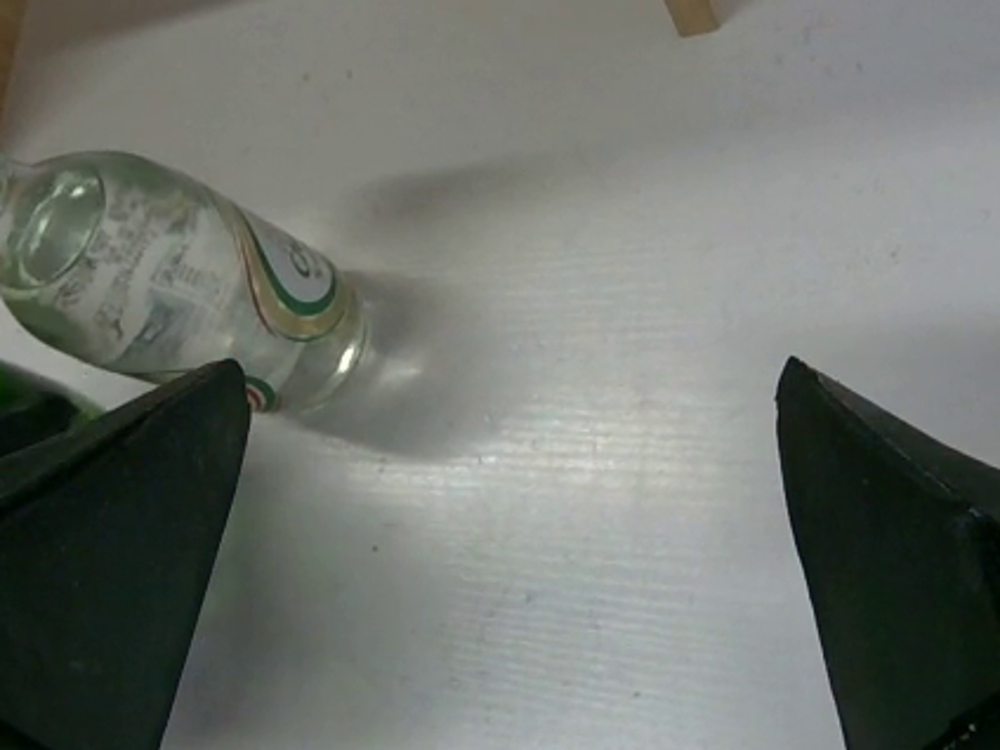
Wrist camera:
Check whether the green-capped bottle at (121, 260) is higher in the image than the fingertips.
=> yes
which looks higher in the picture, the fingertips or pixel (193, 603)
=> the fingertips
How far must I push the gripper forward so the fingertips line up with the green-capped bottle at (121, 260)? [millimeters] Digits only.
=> 85
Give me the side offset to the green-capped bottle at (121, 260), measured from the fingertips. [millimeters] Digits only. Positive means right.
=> -112
